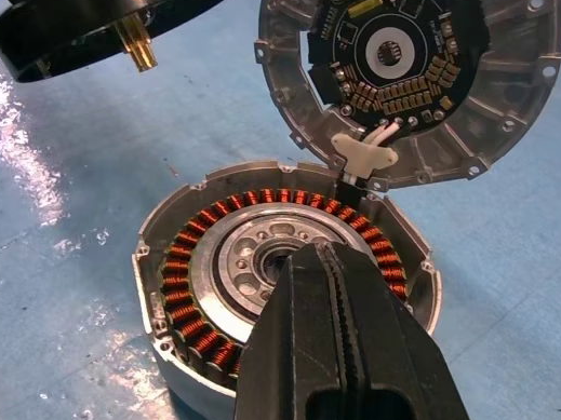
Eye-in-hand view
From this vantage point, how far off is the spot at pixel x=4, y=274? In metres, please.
0.163 m
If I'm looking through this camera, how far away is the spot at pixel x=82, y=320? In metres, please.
0.152 m
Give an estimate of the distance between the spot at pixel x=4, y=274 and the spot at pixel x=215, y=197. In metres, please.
0.088 m
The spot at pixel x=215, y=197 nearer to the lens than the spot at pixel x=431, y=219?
Yes
